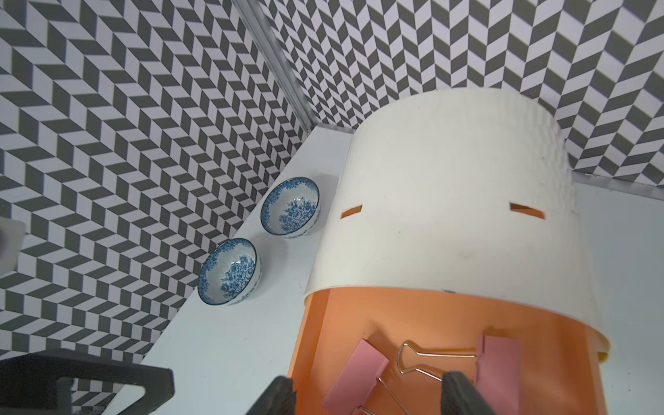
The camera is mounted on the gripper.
**Which one is less deep in the scene, the surface at column 27, row 23 or the surface at column 555, row 185? Reply in plain English.**
The surface at column 555, row 185 is nearer.

**Range to the surface at column 240, row 261? Reply in plain English.**
Approximately 51.3 centimetres.

**the surface at column 202, row 339 or the surface at column 456, row 17 nearer to camera
Reply in plain English.**
Should be the surface at column 456, row 17.

**Which one is more in the foreground, the surface at column 368, row 234 or the surface at column 95, row 2? Reply in plain English.**
The surface at column 368, row 234 is nearer the lens.

**Judging from the image, how far is the surface at column 27, row 23 from the surface at column 202, row 339? Reply in plain English.**
Roughly 45.7 centimetres.

